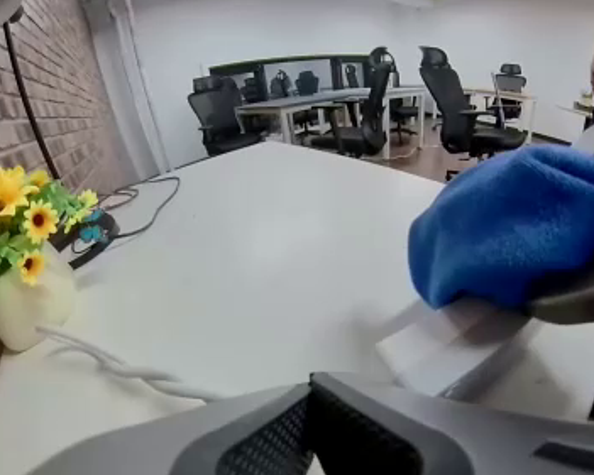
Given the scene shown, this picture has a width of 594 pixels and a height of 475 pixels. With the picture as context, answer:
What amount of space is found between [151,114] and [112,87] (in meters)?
0.61

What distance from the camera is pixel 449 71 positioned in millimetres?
1719

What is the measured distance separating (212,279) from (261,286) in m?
0.05

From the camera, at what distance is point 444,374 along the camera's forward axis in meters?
0.08

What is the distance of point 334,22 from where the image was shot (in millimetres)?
3554

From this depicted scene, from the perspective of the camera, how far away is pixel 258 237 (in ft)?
0.95

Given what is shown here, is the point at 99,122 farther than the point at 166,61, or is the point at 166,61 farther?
the point at 166,61

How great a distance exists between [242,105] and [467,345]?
3.34m

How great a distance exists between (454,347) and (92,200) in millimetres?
366

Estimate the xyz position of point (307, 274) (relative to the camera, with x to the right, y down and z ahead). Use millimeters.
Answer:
(9, 33, 224)

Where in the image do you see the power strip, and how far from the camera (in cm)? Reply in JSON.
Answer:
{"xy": [447, 347], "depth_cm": 8.7}

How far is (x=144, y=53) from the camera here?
2.58m

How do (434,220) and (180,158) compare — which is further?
(180,158)

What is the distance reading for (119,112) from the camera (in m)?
2.74

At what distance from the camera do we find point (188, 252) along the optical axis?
283 mm

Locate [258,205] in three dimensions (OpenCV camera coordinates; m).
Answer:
(-0.056, -0.047, 0.365)

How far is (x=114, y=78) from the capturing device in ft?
8.36

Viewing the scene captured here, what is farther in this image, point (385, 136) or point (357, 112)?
point (357, 112)
